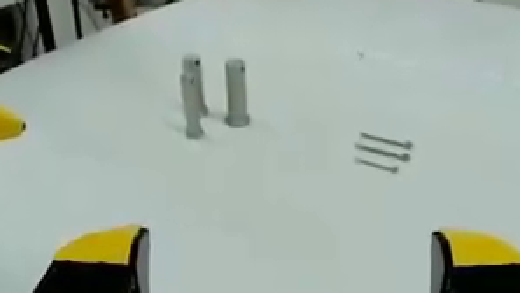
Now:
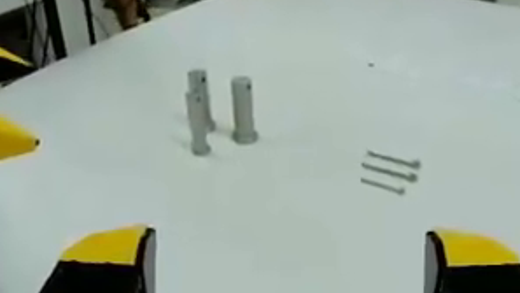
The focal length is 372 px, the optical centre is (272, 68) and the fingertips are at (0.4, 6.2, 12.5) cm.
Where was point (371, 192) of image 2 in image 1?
[365, 172]
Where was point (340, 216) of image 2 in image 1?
[335, 195]
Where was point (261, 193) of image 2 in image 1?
[255, 175]
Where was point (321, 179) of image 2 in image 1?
[313, 167]
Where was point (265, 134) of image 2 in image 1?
[257, 117]
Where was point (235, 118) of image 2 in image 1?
[228, 101]
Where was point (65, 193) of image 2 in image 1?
[55, 178]
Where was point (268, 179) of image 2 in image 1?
[261, 163]
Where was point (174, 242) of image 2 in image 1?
[169, 229]
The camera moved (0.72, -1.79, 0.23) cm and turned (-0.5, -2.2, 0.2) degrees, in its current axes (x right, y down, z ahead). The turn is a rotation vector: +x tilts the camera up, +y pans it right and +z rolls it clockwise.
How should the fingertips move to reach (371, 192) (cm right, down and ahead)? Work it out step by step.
In image 1: (365, 172)
Lens distortion: too large to triangulate
Depth ≈ 29.1 cm
Right of the camera ≈ 8.3 cm
Down from the camera ≈ 10.4 cm
Offset = (right, down, depth) − fingertips = (8.3, 10.4, 29.1) − (0.4, 6.2, 12.5) = (7.9, 4.2, 16.6) cm
Would the fingertips close on that exact spot? no
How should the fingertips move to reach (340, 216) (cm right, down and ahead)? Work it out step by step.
In image 1: (335, 195)
Lens distortion: too large to triangulate
Depth ≈ 26.8 cm
Right of the camera ≈ 5.3 cm
Down from the camera ≈ 11.4 cm
Offset = (right, down, depth) − fingertips = (5.3, 11.4, 26.8) − (0.4, 6.2, 12.5) = (4.9, 5.2, 14.3) cm
Would the fingertips close on that exact spot? no
